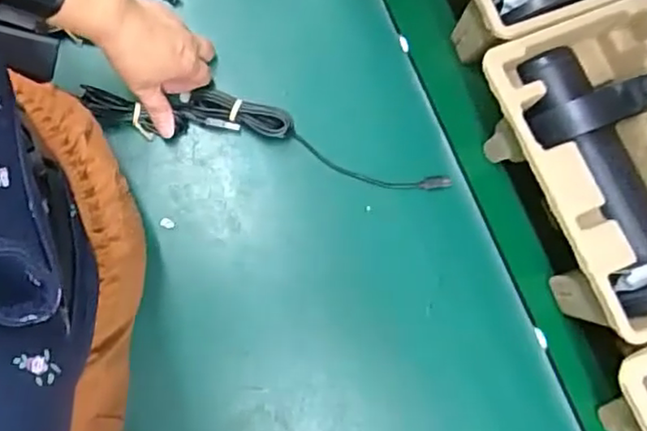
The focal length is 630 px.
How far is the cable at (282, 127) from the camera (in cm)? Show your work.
Edge pixels: (82, 101), (452, 180)
True size ≈ 33.2 cm
Size in the image = √((452 - 82)² + (180 - 101)²) = 378 px
Distance = focal length · true size / size in the image = 630 · 33.2 / 378 = 55.3 cm
